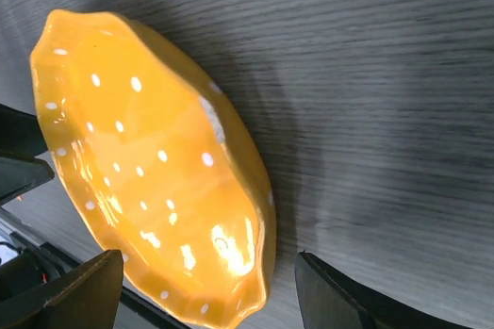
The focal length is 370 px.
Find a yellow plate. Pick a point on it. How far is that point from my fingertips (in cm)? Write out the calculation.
Where the fingertips would meet: pixel (207, 257), depth ~ 14.9 cm
Yellow plate: pixel (159, 165), depth ~ 20.6 cm
Forward = object depth - fingertip depth = 20.6 - 14.9 = 5.7 cm
Right of the fingertips ~ -2.8 cm
Down from the fingertips ~ -4.4 cm
Distance = sqrt(forward**2 + right**2 + down**2) = sqrt(5.7**2 + (-2.8)**2 + (-4.4)**2) = 7.7 cm
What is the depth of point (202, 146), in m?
0.173
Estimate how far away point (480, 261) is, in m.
0.120
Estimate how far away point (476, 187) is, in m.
0.110
